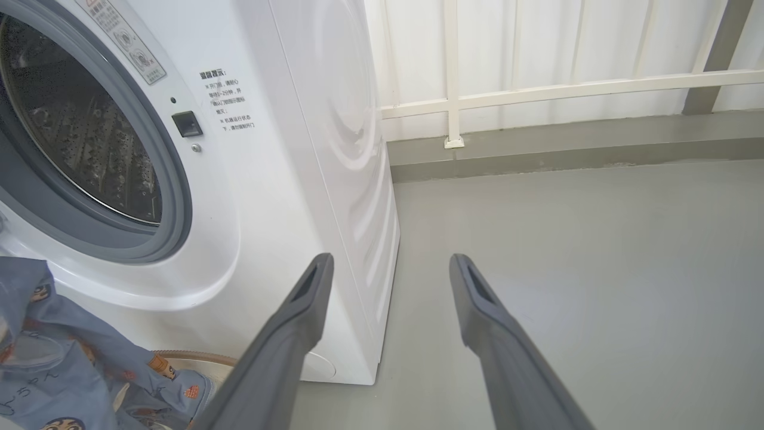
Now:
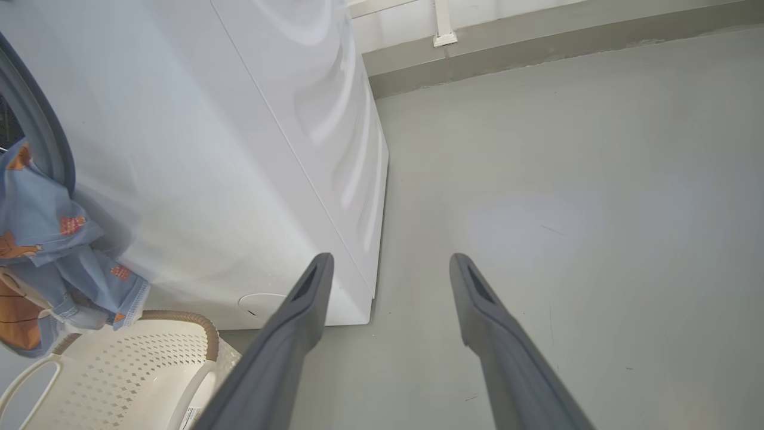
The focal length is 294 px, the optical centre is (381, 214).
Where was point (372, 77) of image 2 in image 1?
[393, 167]
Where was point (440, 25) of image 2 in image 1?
[451, 131]
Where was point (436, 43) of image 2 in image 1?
[446, 145]
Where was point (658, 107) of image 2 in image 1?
[626, 222]
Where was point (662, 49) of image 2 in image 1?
[633, 172]
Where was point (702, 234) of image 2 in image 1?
[653, 335]
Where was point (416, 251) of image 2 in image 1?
[419, 325]
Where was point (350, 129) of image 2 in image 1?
[377, 221]
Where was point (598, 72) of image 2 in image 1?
[579, 186]
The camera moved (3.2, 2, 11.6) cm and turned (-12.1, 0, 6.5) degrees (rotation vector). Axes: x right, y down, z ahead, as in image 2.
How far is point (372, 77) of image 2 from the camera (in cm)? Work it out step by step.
Match in image 1: (393, 167)
Lens distortion: small
Corrected for the turn = (393, 167) rotated by (12.1, 0, -6.5) degrees = (384, 99)
Disparity in y = 99 - 77 = 22 px
Pixels from centre = 99 - 214 = -115 px
Depth = (focal length * move down - pixels from centre * move ahead) / disparity = (294 * 2 - (-115) * 11.6) / 22 = (588 - (-1334)) / 22 = 1922 / 22 = 87.4 cm
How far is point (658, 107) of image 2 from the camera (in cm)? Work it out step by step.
Match in image 1: (626, 222)
Lens distortion: too large to triangulate
Depth by eye ~ 54.6 cm
